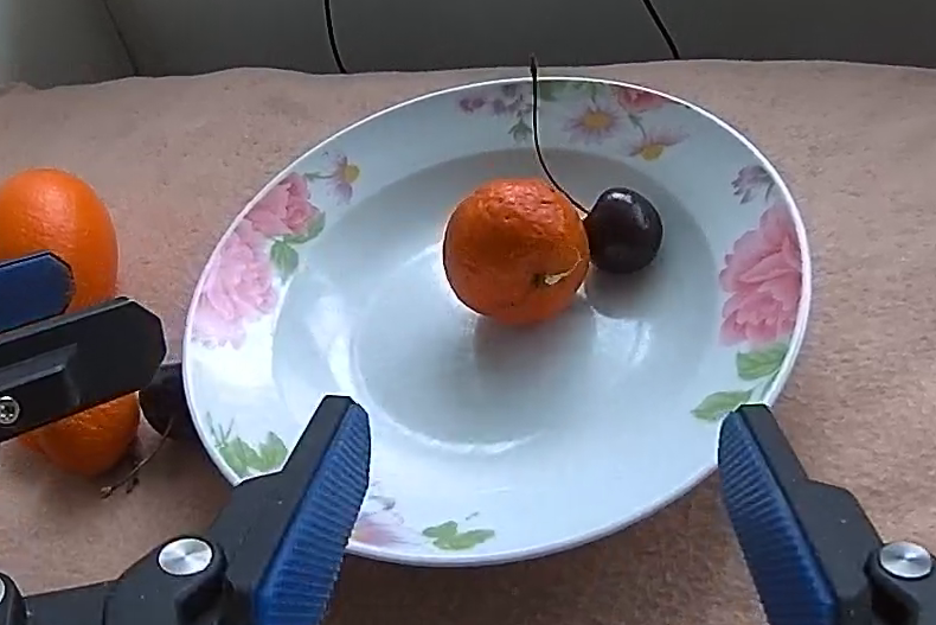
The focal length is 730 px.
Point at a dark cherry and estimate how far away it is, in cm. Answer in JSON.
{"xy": [621, 227], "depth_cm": 21.5}
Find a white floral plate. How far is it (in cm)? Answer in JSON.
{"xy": [515, 441], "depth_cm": 18.6}
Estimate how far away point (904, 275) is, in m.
0.21
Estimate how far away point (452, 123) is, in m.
0.26
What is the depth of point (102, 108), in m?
0.40
